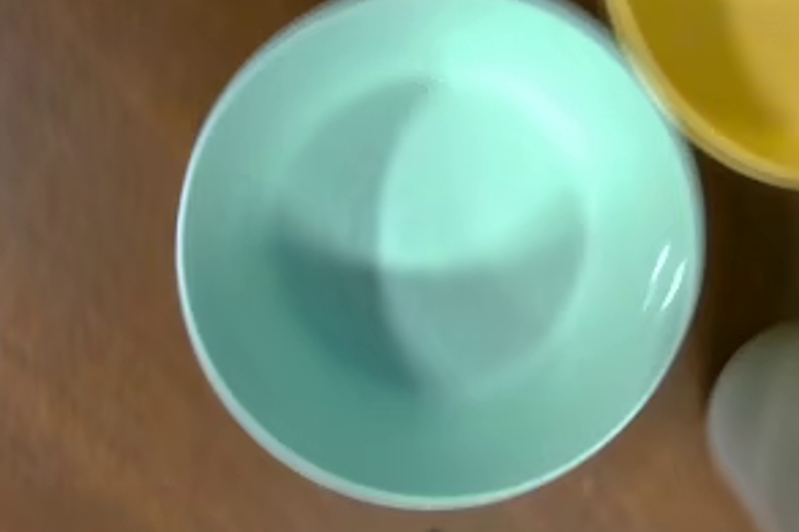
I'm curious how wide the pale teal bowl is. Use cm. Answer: 12.2
